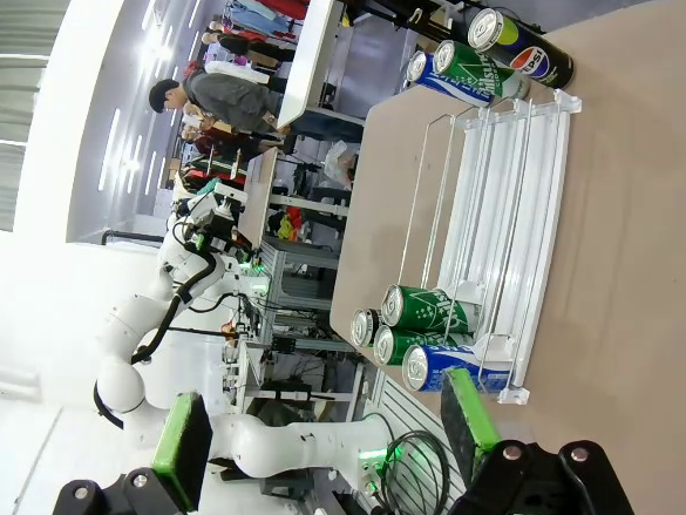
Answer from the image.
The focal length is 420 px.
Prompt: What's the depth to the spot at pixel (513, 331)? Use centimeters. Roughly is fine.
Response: It's roughly 50 cm from the lens.

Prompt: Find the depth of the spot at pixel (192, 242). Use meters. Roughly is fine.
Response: That's 0.90 m.

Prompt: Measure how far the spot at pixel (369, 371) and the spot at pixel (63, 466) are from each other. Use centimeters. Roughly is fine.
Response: It's about 264 cm.

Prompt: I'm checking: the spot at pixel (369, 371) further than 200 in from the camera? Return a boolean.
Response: false

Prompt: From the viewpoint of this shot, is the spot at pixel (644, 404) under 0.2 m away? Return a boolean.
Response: false

